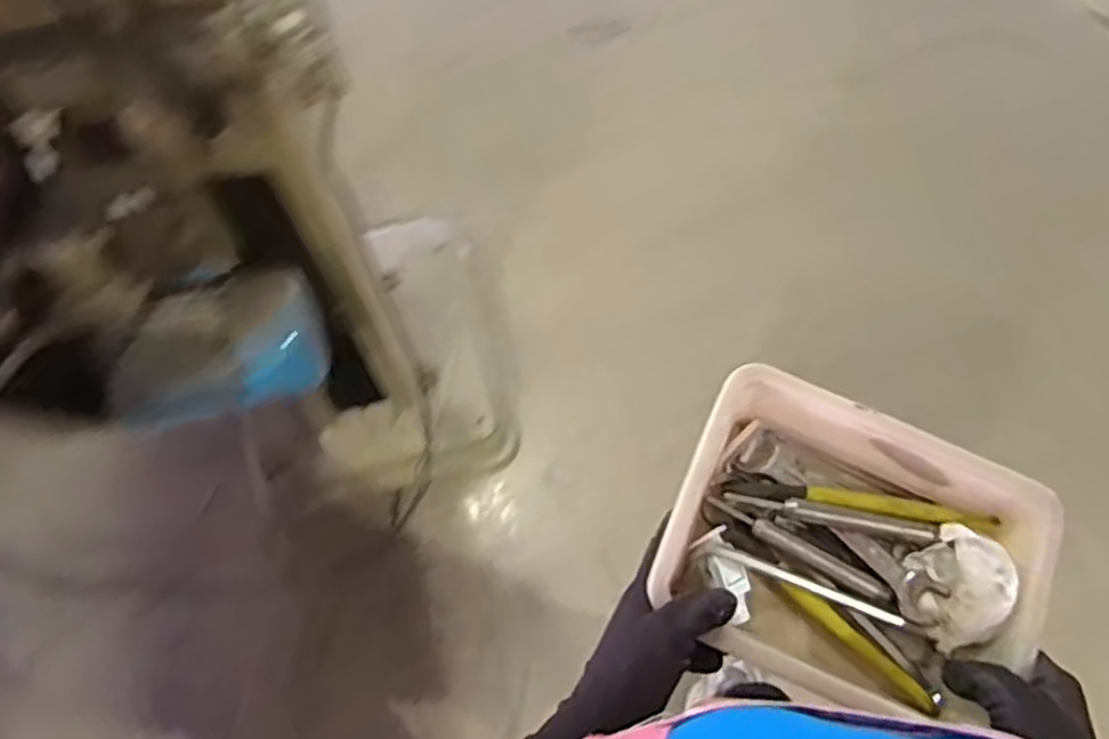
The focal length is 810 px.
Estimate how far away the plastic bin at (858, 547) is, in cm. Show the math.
Edge pixels: (679, 488), (1040, 640)
Actual size ≈ 25.6 cm
Size in pixels = √((1040 - 679)² + (640 - 488)²) = 392 px
Distance from the camera = focal length · actual size / size in pixels = 810 · 25.6 / 392 = 52.9 cm
